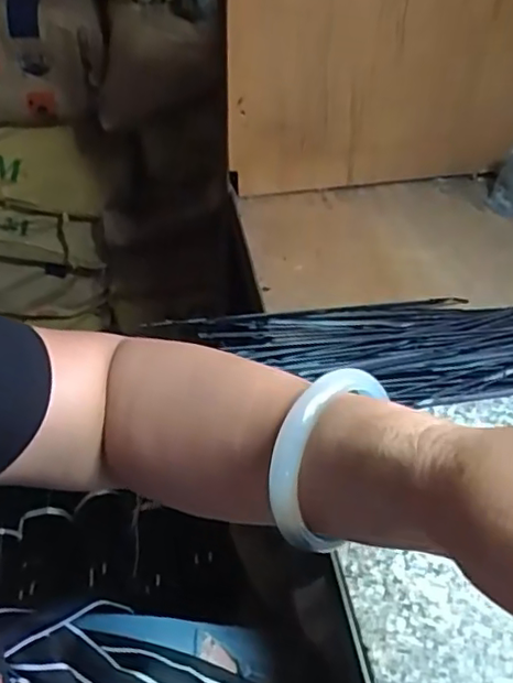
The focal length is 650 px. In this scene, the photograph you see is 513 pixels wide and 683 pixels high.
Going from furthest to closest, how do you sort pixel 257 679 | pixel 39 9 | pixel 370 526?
pixel 39 9 > pixel 257 679 > pixel 370 526

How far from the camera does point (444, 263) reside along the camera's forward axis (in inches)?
26.09

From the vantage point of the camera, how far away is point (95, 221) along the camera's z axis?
1241 millimetres

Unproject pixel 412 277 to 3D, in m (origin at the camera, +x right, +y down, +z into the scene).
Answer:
(0.152, -0.063, 0.651)

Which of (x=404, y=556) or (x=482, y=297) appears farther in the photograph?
(x=482, y=297)

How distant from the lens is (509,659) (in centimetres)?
36.8

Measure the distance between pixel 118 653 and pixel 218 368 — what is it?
31.9 centimetres

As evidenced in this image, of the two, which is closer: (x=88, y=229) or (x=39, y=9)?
(x=39, y=9)

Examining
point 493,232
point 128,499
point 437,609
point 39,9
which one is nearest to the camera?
point 437,609

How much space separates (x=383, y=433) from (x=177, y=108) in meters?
0.980

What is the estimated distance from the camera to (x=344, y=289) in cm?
64.9

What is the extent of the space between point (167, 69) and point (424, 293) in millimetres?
664

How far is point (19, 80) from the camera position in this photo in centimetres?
106.0

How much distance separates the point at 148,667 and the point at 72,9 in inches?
37.28

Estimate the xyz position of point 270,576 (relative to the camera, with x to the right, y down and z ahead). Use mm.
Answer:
(21, 392, 1076)

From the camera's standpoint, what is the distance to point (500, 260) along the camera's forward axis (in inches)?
26.45

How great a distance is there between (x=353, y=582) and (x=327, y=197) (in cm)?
48.7

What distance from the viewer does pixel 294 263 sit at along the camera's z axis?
0.677 metres

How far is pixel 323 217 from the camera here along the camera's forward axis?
727mm

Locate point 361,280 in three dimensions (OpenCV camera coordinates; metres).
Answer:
(0.103, -0.060, 0.652)

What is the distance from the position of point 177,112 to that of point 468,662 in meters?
0.942

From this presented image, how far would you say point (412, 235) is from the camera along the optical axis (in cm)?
70.2

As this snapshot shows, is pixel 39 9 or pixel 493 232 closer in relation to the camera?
pixel 493 232
